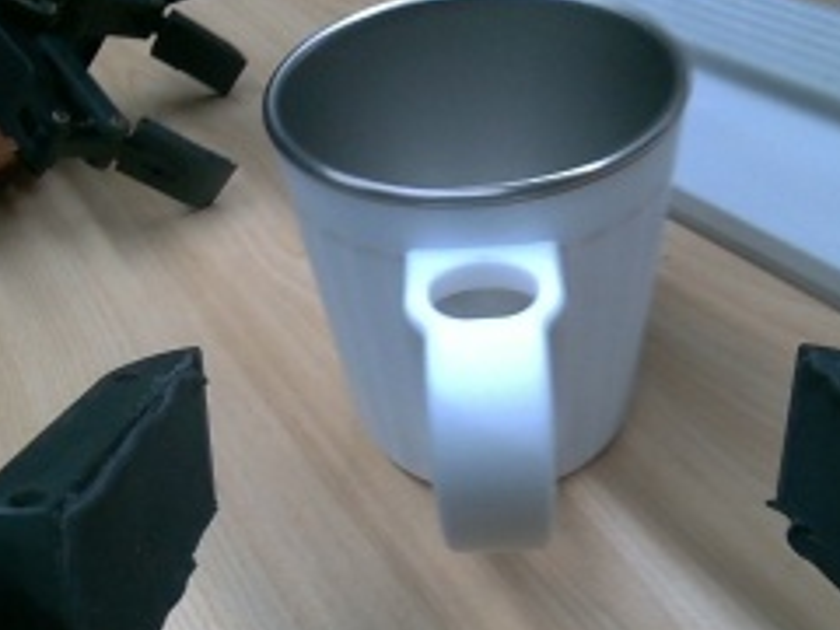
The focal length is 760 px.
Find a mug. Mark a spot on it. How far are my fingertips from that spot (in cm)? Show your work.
Where the fingertips would meet: pixel (489, 376), depth ~ 11.2 cm
Mug: pixel (474, 110), depth ~ 19.4 cm
Forward = object depth - fingertip depth = 19.4 - 11.2 = 8.2 cm
Right of the fingertips ~ 0.3 cm
Down from the fingertips ~ -6.3 cm
Distance = sqrt(forward**2 + right**2 + down**2) = sqrt(8.2**2 + 0.3**2 + (-6.3)**2) = 10.3 cm
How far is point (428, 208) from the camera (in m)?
0.130
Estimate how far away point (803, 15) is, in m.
0.335
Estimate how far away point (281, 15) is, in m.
0.432
